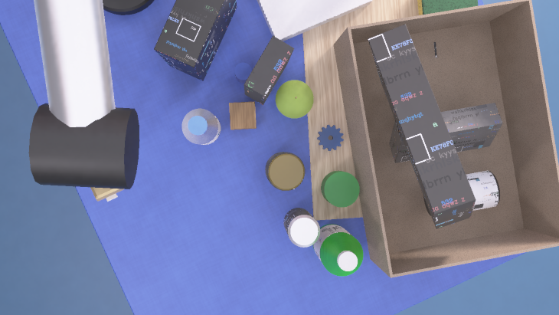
- How far is the box at pixel [422, 127] from me, looking through this camera, in inches?
- 35.1 in
- Checking: how far is the box at pixel [422, 127] from the block at pixel [242, 115], in inches?
- 14.2 in
- Distance of the block at pixel [242, 115] from the lens, in inches?
- 44.6 in
- In this picture, how far from the camera is the spot at [348, 198], in inches?
- 44.0 in
- Estimate the distance from the camera to the spot at [442, 49]. In inches, please.
- 46.0 in
- Now find how far the spot at [138, 231] is from the spot at [526, 157]. In inches, please.
- 27.7 in
- What's the z-distance of the spot at [526, 157] from the camera, in inches?
- 44.0 in
- Distance of the spot at [476, 51] from the lens, in inches?
- 46.2 in
